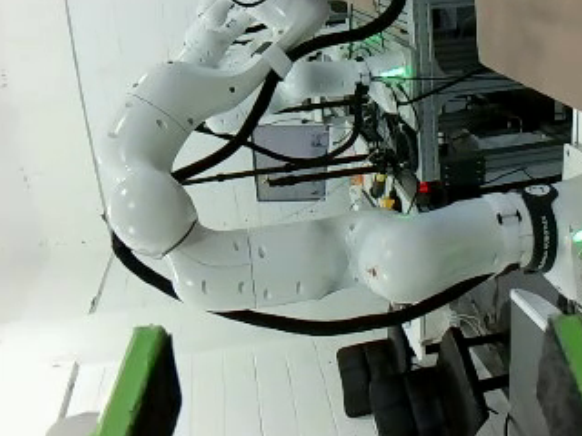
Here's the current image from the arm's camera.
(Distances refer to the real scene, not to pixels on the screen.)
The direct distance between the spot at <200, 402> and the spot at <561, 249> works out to 2.55 m.
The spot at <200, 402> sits 3.13 m from the camera.
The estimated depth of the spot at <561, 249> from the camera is 0.86 m.
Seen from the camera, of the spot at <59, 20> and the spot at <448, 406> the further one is the spot at <59, 20>.
